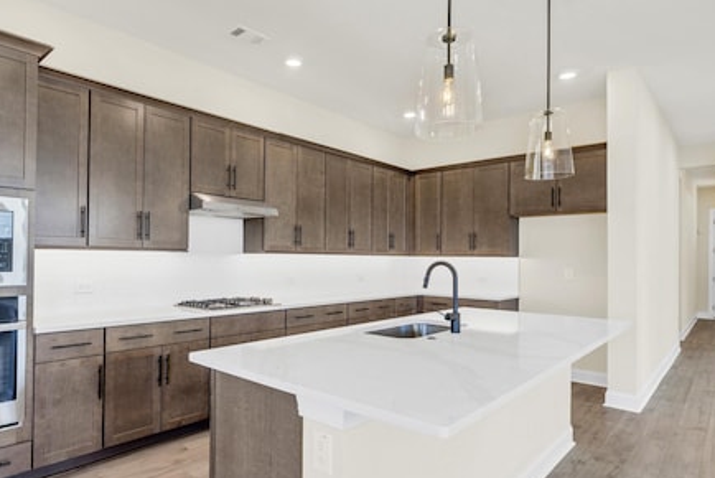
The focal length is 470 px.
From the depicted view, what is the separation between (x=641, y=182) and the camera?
14.1ft

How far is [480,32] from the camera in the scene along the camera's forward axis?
3499mm

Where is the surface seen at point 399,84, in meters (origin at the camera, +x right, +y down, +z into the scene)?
(0.37, -1.43, 4.48)

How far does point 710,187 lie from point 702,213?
0.55m

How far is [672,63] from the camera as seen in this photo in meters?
4.13

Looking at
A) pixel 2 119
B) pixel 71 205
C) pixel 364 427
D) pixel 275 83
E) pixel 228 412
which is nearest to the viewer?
pixel 364 427

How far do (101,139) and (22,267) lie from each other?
1.08 meters

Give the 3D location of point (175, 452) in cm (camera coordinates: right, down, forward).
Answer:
(-123, 144, 297)

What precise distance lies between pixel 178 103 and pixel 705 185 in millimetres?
10582

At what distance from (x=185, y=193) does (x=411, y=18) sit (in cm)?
206

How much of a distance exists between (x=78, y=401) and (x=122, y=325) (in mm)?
506

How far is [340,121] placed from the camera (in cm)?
543

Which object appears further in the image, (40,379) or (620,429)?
(620,429)

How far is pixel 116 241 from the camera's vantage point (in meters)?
3.13

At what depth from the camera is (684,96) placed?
492cm

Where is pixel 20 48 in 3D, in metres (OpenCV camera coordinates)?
(-1.86, -1.05, 2.46)

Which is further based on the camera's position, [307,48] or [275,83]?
[275,83]

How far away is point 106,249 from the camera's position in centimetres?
320

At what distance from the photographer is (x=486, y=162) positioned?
5.41 metres

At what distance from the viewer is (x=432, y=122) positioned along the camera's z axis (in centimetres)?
232

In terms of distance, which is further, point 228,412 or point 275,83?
point 275,83

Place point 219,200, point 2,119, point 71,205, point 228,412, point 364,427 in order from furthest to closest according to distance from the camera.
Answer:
point 219,200 > point 71,205 > point 2,119 > point 228,412 > point 364,427

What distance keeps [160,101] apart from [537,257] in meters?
4.20
